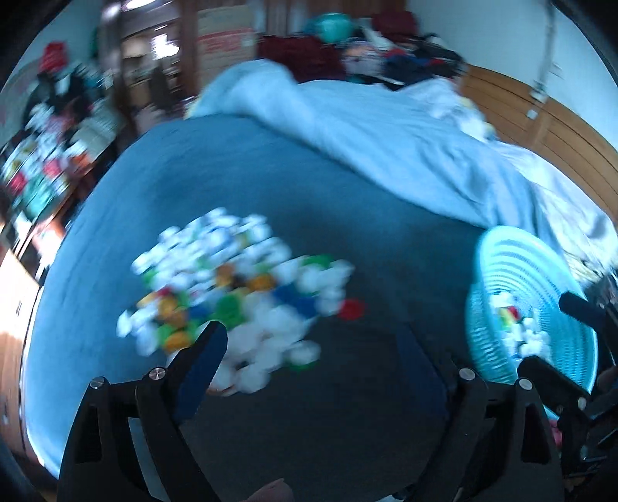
How far apart are the spot at pixel (300,158) and the spot at pixel (145,114) in real space, point to point?
=> 166.0 inches
Depth estimate for the spot seen at (350,309), please.
=> 12.6 inches
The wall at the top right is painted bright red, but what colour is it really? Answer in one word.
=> White
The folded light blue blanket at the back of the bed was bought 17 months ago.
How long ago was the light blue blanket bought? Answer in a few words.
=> 17 months ago
How far are the pale blue perforated basket seen at (498,247) and the spot at pixel (467,155) from each other?
=> 14.2 inches
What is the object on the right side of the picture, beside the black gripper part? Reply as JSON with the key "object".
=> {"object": "basket"}
farther from camera: the dark blue bed cover seen at (348,406) than the pale blue perforated basket seen at (498,247)?
=> no
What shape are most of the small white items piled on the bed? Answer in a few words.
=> Round, like discs
